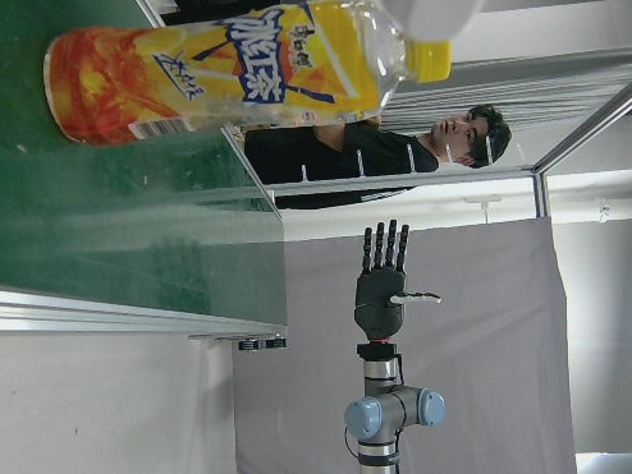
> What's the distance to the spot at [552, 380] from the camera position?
64.2 in
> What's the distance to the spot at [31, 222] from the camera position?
11.5 in
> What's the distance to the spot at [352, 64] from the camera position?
12.5 in
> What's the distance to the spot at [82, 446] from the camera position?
29.6 in
